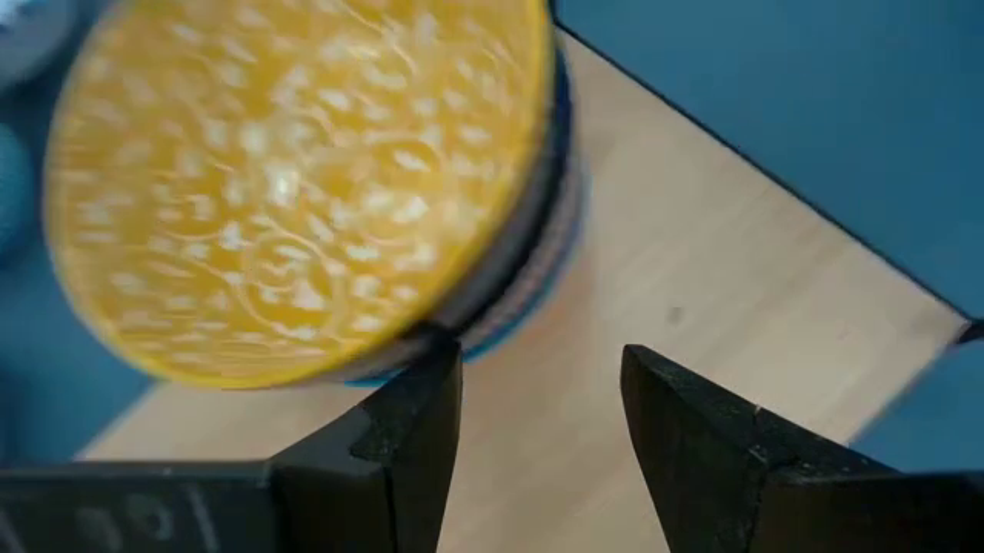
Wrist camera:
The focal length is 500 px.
how much to move the arm left or right and up or down so it lines up with the yellow bowl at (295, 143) left: 2.6 in / up: 1.7 in
Robot, how far forward along the gripper's pointing direction is the yellow bowl from your fingertips? 1.9 in
